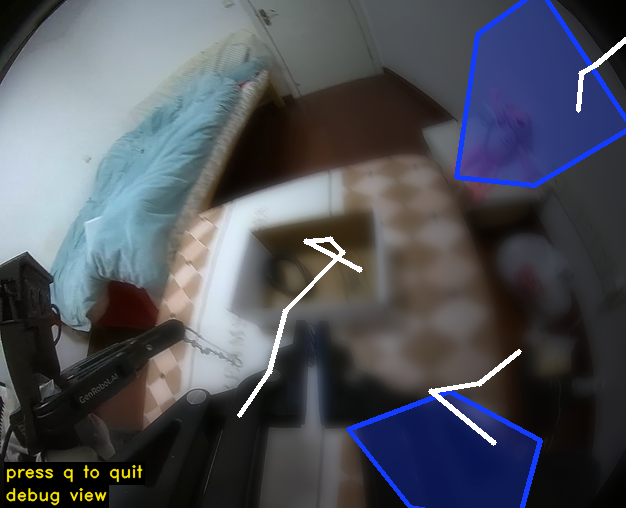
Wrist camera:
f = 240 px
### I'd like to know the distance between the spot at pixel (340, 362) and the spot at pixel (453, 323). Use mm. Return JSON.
{"answer_mm": 213}

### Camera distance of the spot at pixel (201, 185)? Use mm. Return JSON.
{"answer_mm": 691}

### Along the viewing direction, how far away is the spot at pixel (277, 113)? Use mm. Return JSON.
{"answer_mm": 1917}

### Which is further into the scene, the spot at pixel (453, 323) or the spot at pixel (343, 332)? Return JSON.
{"answer": "spot at pixel (343, 332)"}

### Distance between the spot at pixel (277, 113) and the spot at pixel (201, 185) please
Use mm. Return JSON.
{"answer_mm": 1693}

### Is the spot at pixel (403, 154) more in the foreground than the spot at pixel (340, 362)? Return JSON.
{"answer": false}

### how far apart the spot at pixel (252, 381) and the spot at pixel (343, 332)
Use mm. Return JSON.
{"answer_mm": 222}

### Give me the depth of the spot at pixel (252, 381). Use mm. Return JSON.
{"answer_mm": 74}

